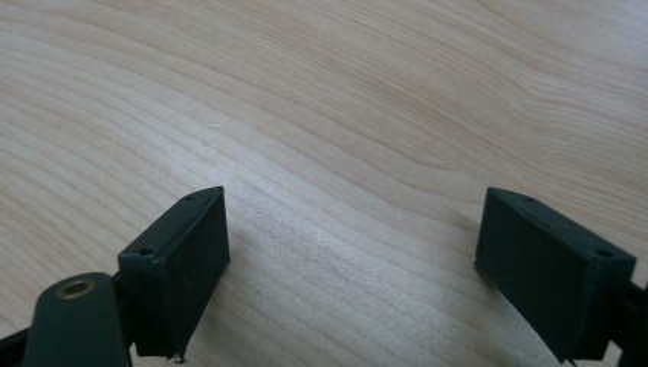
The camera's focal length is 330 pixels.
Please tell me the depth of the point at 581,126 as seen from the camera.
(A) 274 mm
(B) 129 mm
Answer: B
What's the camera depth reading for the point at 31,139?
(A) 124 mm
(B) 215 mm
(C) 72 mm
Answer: A
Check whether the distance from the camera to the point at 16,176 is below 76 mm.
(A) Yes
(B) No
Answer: B
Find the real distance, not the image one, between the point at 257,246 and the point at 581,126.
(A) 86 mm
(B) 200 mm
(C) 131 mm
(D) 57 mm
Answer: C
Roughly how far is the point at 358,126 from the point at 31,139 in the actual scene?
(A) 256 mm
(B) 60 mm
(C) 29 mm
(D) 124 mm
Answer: D
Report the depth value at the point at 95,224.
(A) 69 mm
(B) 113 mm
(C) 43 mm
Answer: B
